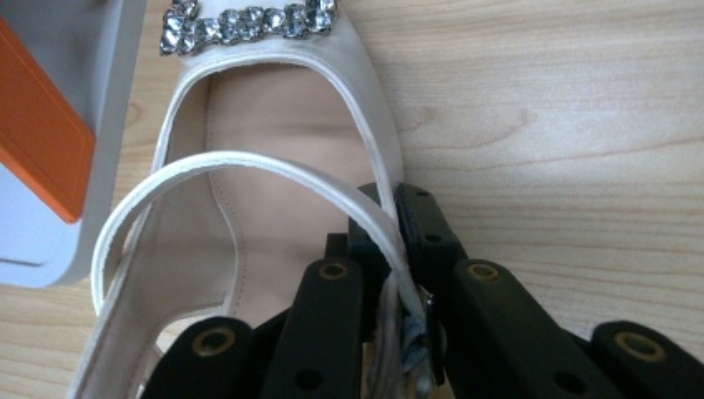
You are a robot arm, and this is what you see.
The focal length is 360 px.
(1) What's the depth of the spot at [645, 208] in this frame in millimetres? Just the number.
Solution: 116
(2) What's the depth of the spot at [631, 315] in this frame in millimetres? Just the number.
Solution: 114
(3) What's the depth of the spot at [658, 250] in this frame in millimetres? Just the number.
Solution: 114
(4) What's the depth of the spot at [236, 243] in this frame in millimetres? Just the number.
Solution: 147
